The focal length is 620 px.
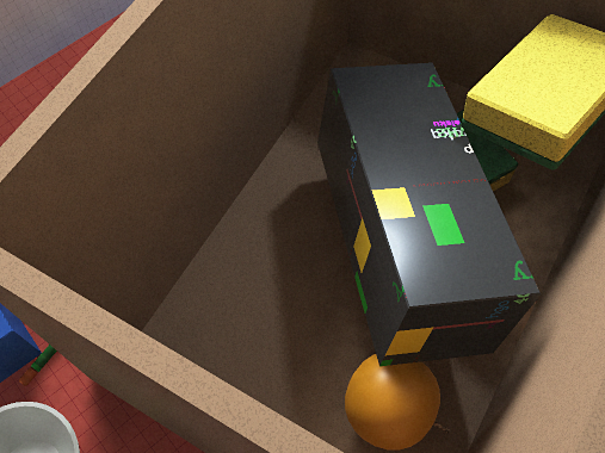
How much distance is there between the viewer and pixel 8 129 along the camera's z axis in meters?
0.543

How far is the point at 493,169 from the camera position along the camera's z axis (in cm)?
48.2

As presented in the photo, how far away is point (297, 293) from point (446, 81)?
0.236 meters

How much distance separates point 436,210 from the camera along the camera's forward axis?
36.2cm

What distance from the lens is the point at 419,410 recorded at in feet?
1.201

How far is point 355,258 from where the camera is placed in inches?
16.10

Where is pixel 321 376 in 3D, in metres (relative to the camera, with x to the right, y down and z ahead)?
(0.013, 0.104, 0.431)

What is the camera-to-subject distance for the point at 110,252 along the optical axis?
0.358 meters

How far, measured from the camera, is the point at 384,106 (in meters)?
0.411

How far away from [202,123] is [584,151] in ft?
1.028

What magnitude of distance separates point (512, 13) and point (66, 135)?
1.125 ft

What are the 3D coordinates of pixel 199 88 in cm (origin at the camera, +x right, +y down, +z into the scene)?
(-6.1, -8.2, 37.2)

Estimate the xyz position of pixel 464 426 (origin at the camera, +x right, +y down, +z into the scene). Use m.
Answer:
(0.107, 0.132, 0.415)

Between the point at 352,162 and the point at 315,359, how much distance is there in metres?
0.141

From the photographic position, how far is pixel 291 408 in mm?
421

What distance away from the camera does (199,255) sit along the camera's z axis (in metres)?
0.477
